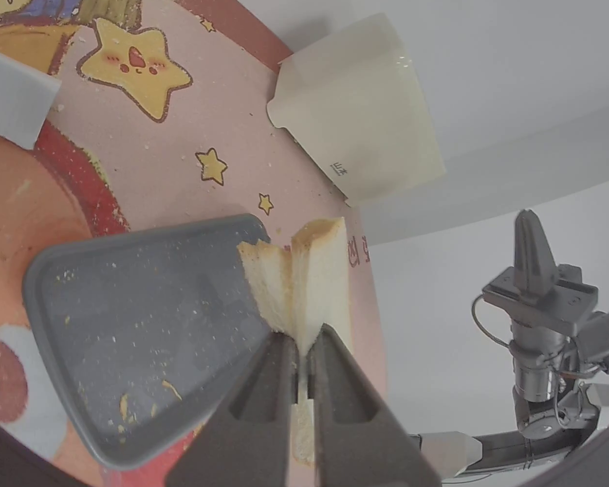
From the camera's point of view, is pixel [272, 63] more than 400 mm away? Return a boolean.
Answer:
false
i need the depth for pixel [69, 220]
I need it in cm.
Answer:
9.3 cm
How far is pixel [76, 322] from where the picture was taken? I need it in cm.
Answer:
8.7 cm
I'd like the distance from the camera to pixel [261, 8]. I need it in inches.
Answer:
9.8 in
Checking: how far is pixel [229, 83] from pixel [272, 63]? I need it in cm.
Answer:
11.6 cm
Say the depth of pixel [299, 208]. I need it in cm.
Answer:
27.6 cm
